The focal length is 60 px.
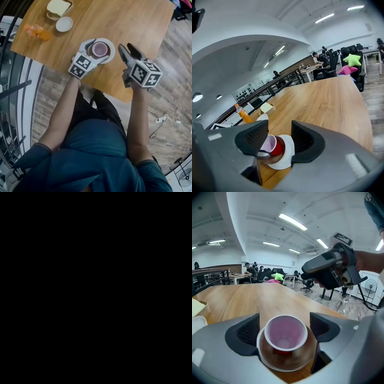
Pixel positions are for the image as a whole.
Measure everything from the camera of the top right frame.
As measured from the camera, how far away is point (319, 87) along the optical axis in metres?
0.52

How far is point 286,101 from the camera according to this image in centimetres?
58.4

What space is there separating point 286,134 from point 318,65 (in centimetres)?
224.5

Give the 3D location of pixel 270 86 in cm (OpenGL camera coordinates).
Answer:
(-32.6, 19.2, -104.1)

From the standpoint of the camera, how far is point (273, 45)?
10.736 feet

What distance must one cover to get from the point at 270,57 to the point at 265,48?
1714mm

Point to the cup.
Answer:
[274,146]

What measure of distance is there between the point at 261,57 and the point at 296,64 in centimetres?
344.8

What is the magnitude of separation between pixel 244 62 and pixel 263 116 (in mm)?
5189

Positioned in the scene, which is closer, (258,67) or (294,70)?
(294,70)

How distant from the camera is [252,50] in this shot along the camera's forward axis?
256.3 cm

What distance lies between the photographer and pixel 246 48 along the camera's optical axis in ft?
5.17

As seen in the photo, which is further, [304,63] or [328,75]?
[304,63]

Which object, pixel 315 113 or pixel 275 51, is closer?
pixel 315 113

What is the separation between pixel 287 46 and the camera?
13.940ft

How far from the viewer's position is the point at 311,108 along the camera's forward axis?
0.35 metres

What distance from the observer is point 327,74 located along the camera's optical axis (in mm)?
1311

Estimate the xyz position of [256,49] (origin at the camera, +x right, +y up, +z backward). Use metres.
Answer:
(-2.024, 3.154, -2.685)
